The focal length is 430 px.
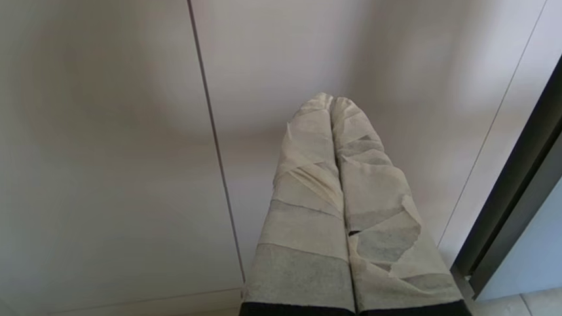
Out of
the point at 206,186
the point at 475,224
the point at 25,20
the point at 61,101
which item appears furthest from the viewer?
the point at 475,224

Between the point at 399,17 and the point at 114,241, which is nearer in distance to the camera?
the point at 399,17

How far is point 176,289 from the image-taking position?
3.330 feet

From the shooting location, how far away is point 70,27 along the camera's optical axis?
0.487m

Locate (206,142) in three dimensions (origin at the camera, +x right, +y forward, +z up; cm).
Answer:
(-11.4, 66.1, 2.4)

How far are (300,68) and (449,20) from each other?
0.205 m

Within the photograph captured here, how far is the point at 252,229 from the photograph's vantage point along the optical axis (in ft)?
2.851

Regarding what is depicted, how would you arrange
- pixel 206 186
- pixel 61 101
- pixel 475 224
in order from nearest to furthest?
pixel 61 101, pixel 206 186, pixel 475 224

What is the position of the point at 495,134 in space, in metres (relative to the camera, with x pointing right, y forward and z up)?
(0.381, 0.746, 0.042)

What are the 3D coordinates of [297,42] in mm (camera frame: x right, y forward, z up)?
(21, 543, 150)

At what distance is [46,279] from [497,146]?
91.9cm

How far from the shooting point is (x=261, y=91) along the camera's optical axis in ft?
1.966

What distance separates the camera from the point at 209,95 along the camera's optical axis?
59.1 cm

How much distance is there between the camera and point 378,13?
0.526 m

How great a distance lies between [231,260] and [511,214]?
23.68 inches

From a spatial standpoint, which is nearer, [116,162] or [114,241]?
[116,162]

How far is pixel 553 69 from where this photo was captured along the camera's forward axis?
645 mm

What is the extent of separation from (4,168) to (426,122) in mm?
651

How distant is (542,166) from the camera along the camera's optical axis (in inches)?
29.97

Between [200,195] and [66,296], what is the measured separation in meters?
0.446

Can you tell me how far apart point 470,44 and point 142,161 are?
51.4cm

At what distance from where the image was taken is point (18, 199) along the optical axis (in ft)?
2.278
